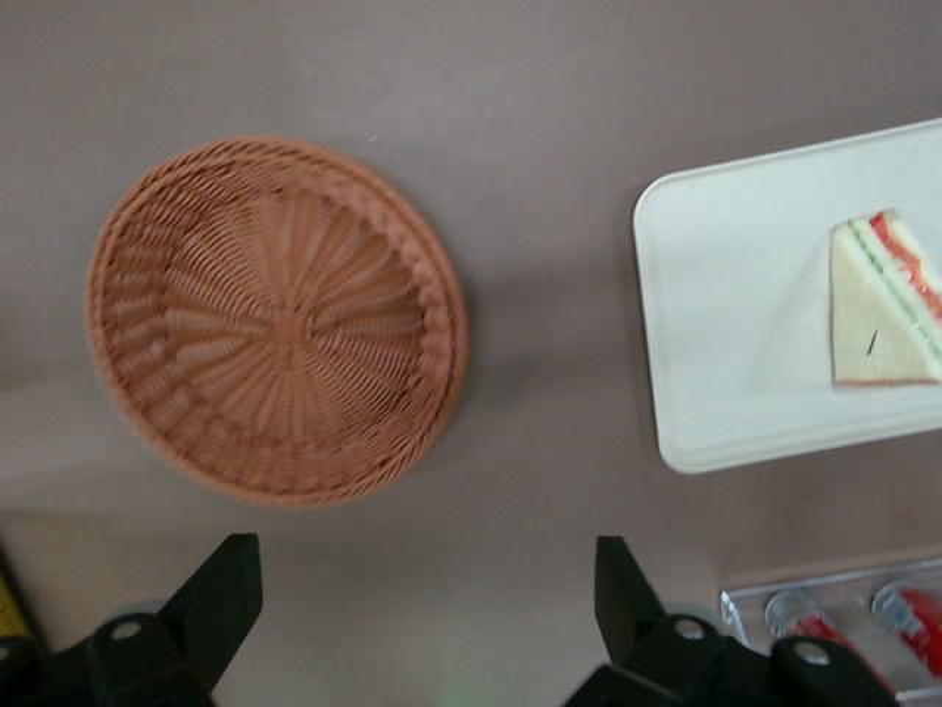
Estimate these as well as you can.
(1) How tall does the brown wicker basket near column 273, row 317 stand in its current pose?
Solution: Its top is 0.061 m up.
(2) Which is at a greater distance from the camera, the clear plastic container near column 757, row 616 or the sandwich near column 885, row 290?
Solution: The clear plastic container is the more distant one.
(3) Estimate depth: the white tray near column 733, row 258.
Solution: It's 0.475 m away.
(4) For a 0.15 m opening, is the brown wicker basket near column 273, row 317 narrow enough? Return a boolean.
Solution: False
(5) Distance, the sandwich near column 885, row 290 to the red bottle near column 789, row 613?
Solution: It's about 0.330 m.
